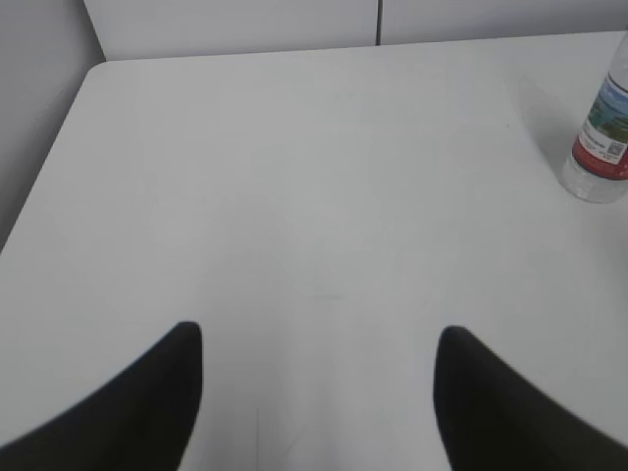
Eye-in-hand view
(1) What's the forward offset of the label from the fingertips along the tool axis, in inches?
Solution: 12.2 inches
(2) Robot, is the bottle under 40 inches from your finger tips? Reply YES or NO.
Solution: YES
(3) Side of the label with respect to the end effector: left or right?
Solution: right
